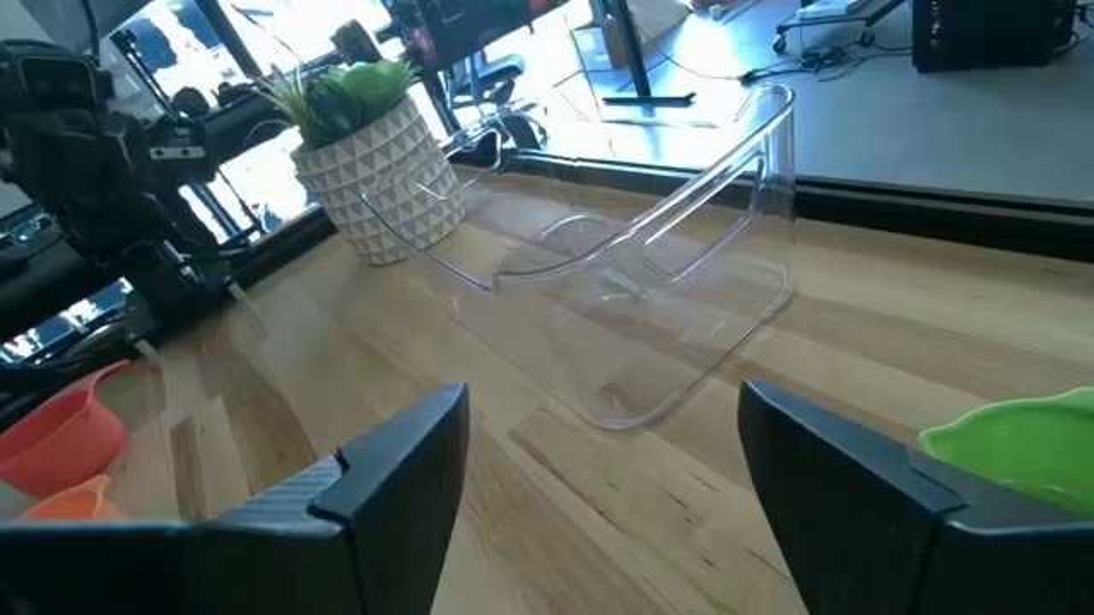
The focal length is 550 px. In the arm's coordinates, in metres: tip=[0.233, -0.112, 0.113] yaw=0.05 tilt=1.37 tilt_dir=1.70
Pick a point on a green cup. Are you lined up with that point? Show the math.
Green cup: pixel (1024, 434)
Where the gripper would land if lowered vertically: below the image
Offset right in the image ~ 0.114 m
Offset up in the image ~ 0.047 m
Image right, in the arm's axes = (cos(yaw), sin(yaw)) = (cos(0.05), sin(0.05)) = (0.999, 0.050)
Image up, in the arm's axes = (-sin(yaw), cos(yaw)) = (-0.050, 0.999)
Move = offset right * image right + offset up * image up = 0.114 * (0.999, 0.050) + 0.047 * (-0.050, 0.999) = (0.112, 0.053) m
New position = tip + move = (0.233, -0.112) + (0.112, 0.053) = (0.345, -0.059) m
Length of the move = sqrt(0.112**2 + 0.053**2) = 0.124 m
Lined up (within 0.02 m)? 0.124 >= 0.02, so no
